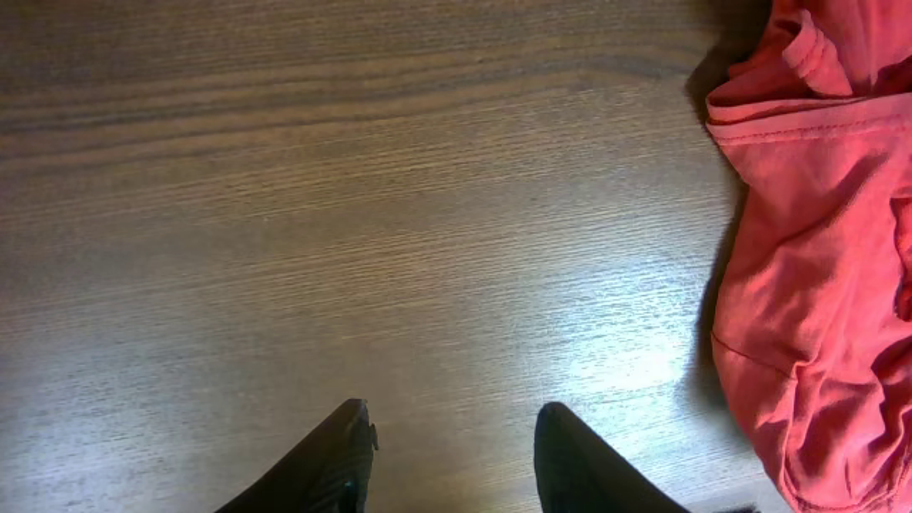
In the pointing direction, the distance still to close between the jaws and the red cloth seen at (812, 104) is 0.153 metres.
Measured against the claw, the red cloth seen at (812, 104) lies right.
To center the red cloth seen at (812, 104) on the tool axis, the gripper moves 0.167 metres right and 0.046 metres up.
